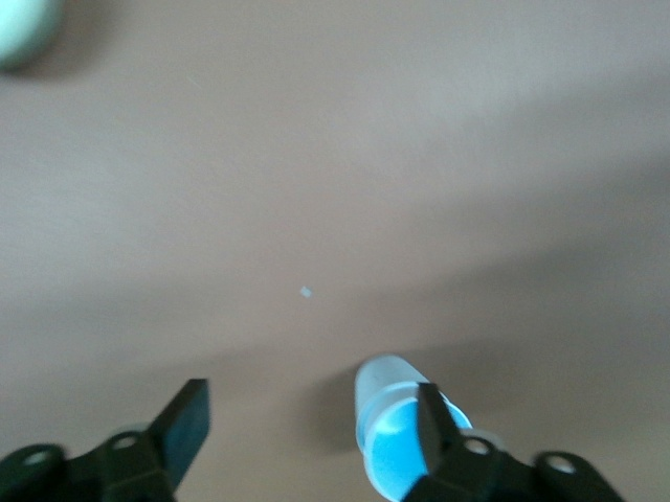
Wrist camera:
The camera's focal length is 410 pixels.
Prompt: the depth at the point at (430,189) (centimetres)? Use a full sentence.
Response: Looking through the camera, the point at (430,189) is about 36.4 cm away.

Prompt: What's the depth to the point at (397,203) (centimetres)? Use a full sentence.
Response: Looking through the camera, the point at (397,203) is about 36.3 cm away.

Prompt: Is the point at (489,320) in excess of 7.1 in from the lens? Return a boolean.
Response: True

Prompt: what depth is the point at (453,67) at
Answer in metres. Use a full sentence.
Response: The point at (453,67) is at a depth of 0.350 m.

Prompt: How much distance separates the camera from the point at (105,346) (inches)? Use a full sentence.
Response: The range from the camera to the point at (105,346) is 14.1 in.

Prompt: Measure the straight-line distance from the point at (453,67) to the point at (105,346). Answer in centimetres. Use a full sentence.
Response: From the point at (453,67) to the point at (105,346) it is 39.4 cm.

